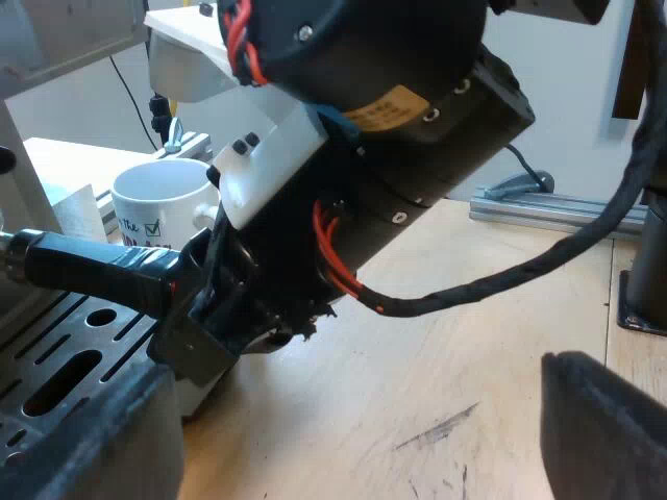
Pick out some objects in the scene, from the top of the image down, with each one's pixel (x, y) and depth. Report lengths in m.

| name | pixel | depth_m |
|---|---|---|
| metal clamp | [176, 131] | 0.716 |
| white mug | [165, 202] | 0.470 |
| silver espresso machine | [58, 350] | 0.387 |

